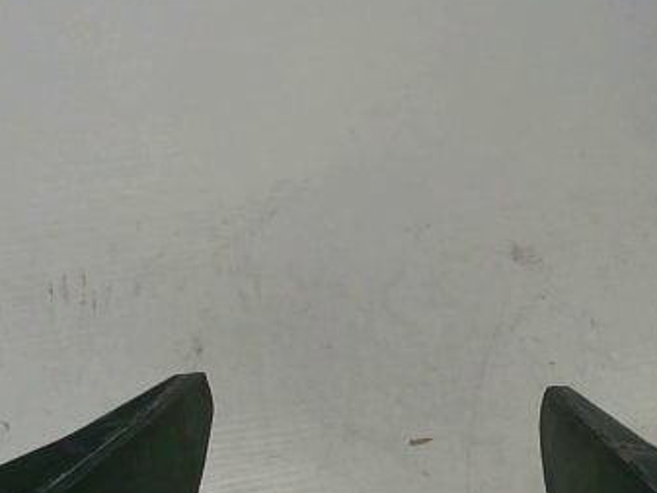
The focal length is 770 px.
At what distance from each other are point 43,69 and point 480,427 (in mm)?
313

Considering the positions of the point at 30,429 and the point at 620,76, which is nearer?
the point at 30,429

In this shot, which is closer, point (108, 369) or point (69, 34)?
point (108, 369)

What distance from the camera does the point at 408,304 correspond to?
1.395ft

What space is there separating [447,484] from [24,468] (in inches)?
12.65

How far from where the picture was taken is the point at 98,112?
44.5 cm

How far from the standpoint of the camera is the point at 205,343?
40.1 cm

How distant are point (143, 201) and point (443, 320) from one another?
176 millimetres

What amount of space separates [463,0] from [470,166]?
12.6cm

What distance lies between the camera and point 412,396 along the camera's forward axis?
40.5 cm

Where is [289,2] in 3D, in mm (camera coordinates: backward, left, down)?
(-496, 23, -151)

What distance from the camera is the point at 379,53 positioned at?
0.490 m

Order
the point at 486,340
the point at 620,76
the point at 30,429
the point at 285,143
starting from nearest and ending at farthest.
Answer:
the point at 30,429
the point at 486,340
the point at 285,143
the point at 620,76

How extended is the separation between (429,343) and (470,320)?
29 mm

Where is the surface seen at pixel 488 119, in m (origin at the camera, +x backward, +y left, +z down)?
(-0.484, -0.101, -0.079)

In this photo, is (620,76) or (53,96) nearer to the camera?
(53,96)

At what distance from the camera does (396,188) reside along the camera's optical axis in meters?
0.454

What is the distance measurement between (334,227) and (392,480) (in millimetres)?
144

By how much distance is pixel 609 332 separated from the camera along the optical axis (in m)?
0.437

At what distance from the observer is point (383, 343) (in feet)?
1.359

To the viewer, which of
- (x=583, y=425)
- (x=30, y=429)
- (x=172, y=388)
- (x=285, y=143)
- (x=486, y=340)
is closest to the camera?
(x=583, y=425)

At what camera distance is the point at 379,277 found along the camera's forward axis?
42.9cm

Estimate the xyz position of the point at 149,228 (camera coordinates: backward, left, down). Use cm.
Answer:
(-42.2, 9.5, -0.9)
